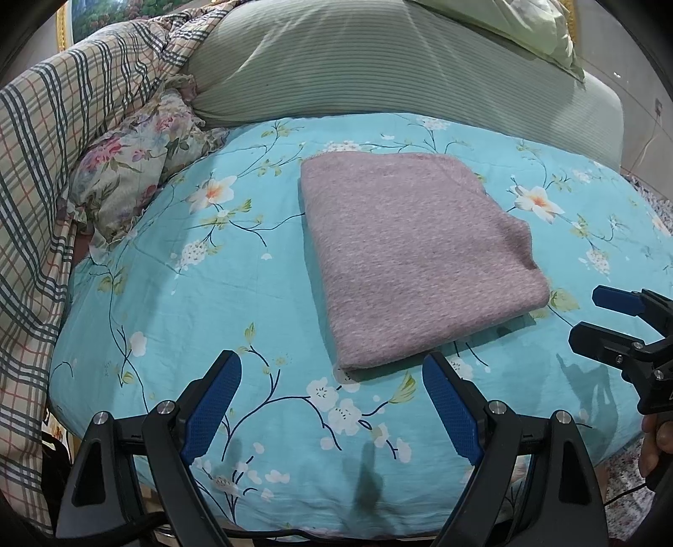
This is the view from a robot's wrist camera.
[request] Judge whether the surface at (x=245, y=282) lies more than 100 millimeters away from the camera. Yes or no?
[reply] Yes.
[request] For this image, determine the depth of the surface at (x=138, y=395).
[reply] 186 millimeters.
[request] what is distance of the surface at (x=447, y=123) to the camera
[reply] 479 millimeters.
[request] The surface at (x=232, y=85) vs the surface at (x=358, y=228): is the first one nearer the camera? Yes or no?
[reply] No.
